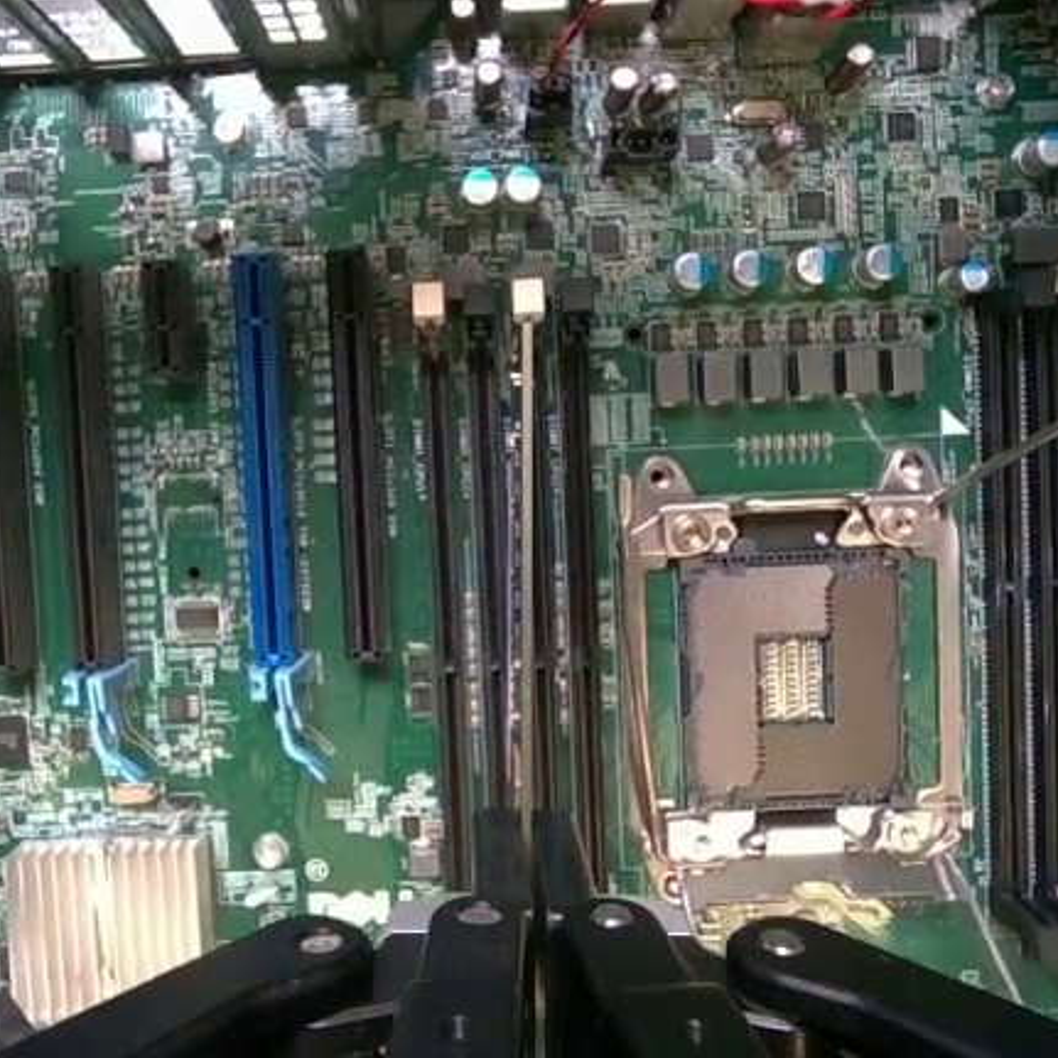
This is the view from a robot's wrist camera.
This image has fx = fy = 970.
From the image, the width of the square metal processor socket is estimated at five centimetres.
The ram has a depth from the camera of twenty-two centimetres.
